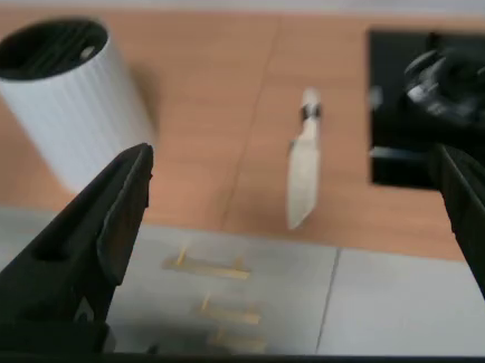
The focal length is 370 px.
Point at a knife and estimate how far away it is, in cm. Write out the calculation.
Location: (303, 177)
Endpoints: (289, 158), (319, 160)
Size in pixels = √((319 − 289)² + (160 − 158)²) = 30 px
Real size ≈ 4.0 cm
Distance from the camera = focal length × real size ÷ size in pixels = 370 × 4.0 ÷ 30 = 49.3 cm
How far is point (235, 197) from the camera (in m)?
0.476
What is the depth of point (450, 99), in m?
0.556
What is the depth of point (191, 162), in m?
0.515
